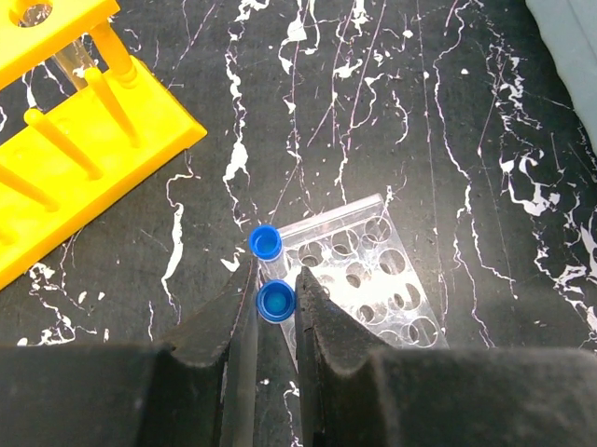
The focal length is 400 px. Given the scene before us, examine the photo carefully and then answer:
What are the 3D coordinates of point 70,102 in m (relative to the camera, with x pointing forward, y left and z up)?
(0.260, 0.151, 0.080)

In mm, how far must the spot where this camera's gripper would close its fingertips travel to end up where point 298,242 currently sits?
76

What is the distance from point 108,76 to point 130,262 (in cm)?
12.6

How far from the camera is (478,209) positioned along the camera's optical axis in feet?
0.84

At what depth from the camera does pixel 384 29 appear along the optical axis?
29.4 centimetres

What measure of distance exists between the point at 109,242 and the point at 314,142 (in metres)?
0.15

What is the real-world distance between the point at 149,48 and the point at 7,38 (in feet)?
0.39

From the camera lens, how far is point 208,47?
0.950 ft

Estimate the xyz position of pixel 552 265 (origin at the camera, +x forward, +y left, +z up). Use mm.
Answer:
(245, -152, -25)

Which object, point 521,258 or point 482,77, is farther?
point 482,77

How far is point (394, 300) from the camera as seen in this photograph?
21.0cm

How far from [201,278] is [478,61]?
9.44 inches

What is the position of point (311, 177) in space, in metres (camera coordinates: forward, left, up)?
(0.261, -0.008, 0.030)

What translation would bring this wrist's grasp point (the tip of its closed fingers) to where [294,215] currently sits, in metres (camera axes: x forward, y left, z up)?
(0.105, -0.005, 0.024)

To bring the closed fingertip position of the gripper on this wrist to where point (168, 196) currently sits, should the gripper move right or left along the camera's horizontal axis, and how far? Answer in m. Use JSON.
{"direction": "left", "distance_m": 0.076}

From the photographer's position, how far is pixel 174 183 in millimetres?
260

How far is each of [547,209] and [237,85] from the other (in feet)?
0.71

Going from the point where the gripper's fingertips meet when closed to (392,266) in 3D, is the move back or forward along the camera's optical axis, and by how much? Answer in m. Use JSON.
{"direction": "forward", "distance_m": 0.073}

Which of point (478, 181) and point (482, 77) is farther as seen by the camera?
point (482, 77)

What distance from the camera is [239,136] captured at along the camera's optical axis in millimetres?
269

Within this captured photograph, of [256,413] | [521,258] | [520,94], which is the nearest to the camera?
[256,413]

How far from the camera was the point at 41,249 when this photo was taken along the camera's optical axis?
238 millimetres

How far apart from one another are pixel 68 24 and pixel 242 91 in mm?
118

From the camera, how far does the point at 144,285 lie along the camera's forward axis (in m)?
0.24

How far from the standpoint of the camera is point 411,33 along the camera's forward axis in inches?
11.53

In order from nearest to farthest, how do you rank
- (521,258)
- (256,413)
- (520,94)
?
(256,413) < (521,258) < (520,94)
